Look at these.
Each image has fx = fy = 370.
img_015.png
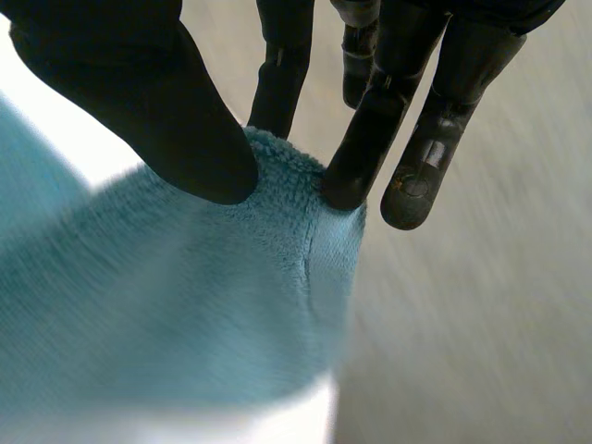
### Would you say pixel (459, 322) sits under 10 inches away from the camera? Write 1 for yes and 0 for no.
0

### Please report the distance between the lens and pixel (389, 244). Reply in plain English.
Maybe 24.4 inches.

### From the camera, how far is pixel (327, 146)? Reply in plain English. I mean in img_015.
Pixel (327, 146) sits about 22.7 inches away.

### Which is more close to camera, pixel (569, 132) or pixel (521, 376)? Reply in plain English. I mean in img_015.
That's pixel (569, 132).

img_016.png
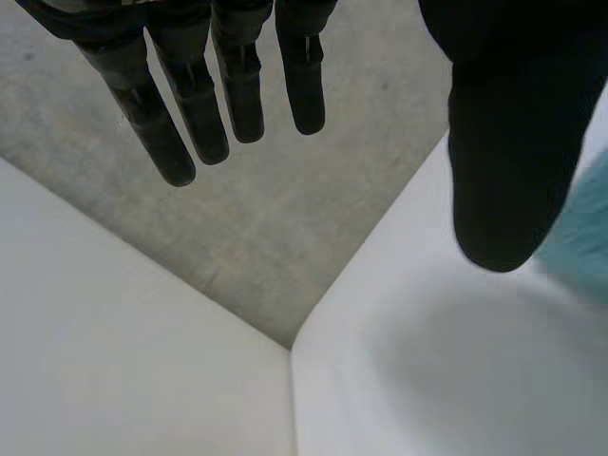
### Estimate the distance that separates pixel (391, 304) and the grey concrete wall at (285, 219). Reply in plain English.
Looks like 8.6 inches.

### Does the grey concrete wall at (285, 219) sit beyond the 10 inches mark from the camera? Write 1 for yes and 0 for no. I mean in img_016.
1

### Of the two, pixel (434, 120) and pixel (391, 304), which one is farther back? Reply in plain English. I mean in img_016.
It's pixel (434, 120).

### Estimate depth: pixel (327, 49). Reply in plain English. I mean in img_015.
20.6 inches from the camera.

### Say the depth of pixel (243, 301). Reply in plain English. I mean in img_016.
That's 20.2 inches.

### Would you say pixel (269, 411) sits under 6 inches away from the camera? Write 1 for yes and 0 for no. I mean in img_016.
0

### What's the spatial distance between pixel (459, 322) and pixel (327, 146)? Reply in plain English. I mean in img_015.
Roughly 15.5 inches.

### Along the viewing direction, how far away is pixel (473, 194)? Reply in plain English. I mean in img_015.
The depth is 22.1 inches.

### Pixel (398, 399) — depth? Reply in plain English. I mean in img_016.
Estimated at 9.2 inches.

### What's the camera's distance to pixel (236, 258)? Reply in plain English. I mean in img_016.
It's roughly 19.8 inches from the lens.

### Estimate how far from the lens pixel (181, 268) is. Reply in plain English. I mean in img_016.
The camera is 19.7 inches from pixel (181, 268).

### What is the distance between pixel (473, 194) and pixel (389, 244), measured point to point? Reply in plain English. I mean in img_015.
Approximately 6.0 inches.

